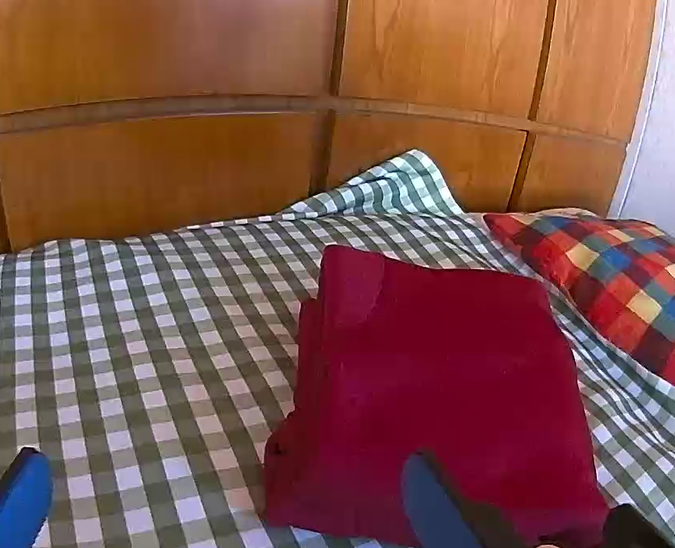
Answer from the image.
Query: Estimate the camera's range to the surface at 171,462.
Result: 27.5 cm
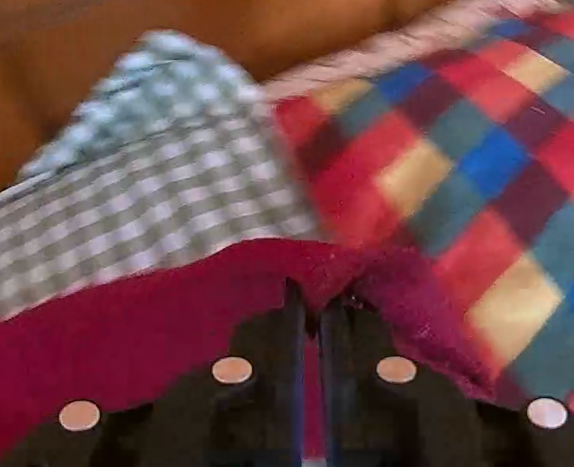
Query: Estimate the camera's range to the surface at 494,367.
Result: 21.1 cm
